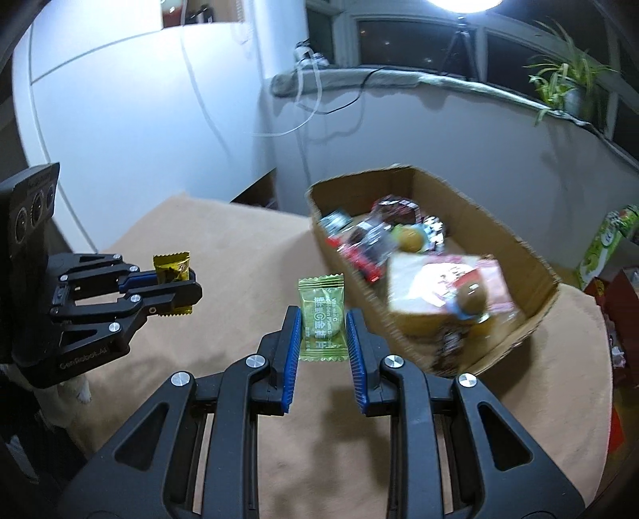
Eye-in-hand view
- please estimate depth for the green candy packet at (321, 319)
Measure in millimetres. Leave out the unit.
= 121
- So how far away from us is the cardboard box at (519, 260) in this picture, in millimetres? Leave out the unit.
= 190
- What is the depth separation between the yellow candy at (172, 269) and point (227, 215), the farther of the two, in millimetres? Leave out the unit.
= 223
- how far apart the yellow candy at (172, 269) and the green candy packet at (321, 319)
Measure in millimetres. Leave out the unit.
= 109
- how about point (446, 234), is it farther than 400 mm from the camera
= no
- Which of point (164, 373) and point (276, 78) is at the front, depth-wise?
= point (164, 373)
- Taking depth into account, what's the distance between the cardboard box at (519, 260) and point (427, 141), in millimetres? Leave out the unit.
= 457
- Determine whether point (193, 103) is positioned farther from the camera than point (427, 141).
= no
